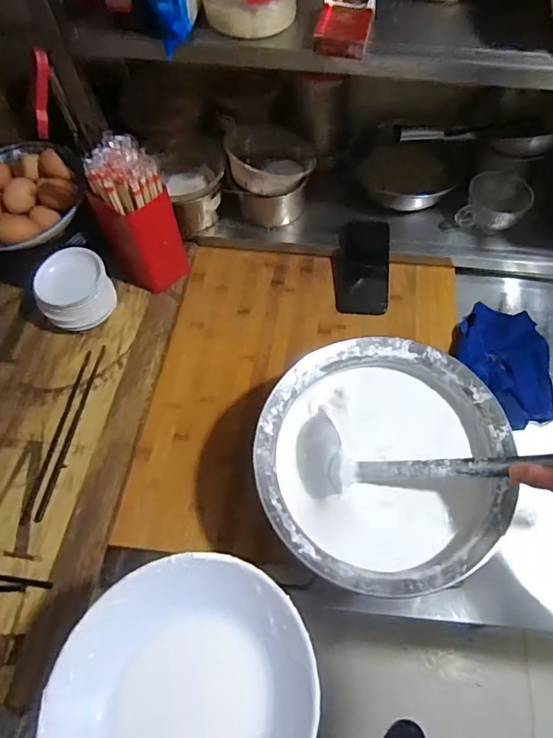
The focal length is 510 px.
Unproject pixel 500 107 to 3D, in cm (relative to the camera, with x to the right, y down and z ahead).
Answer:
(38.5, -45.0, 79.1)

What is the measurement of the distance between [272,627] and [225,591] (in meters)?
0.044

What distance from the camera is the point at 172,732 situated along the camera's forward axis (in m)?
0.398

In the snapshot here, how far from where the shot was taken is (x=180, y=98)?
84.7 cm

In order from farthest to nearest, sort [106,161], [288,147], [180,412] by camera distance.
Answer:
[288,147], [180,412], [106,161]

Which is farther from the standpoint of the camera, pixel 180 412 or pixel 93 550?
pixel 180 412

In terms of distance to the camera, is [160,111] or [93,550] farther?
[160,111]

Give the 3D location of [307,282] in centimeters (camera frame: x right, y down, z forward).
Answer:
(5.2, -14.5, 81.2)

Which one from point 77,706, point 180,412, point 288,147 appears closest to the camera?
point 77,706

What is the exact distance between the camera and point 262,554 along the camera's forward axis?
2.099ft

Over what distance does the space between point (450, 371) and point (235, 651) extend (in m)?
0.348

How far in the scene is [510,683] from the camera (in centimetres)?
130.2

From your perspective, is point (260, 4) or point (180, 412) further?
point (180, 412)

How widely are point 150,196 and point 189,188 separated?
0.615ft

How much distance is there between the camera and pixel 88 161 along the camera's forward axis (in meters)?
0.632

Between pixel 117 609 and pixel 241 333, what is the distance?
43.7 cm

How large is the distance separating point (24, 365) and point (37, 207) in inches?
8.86

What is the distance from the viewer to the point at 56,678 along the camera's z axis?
0.398m

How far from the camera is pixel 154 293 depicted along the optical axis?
78.3 centimetres

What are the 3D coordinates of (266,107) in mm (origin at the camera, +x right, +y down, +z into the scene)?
(-17, -452, 827)

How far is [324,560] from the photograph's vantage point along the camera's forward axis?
49.6cm

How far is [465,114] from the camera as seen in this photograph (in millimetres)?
815

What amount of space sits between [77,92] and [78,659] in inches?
23.85
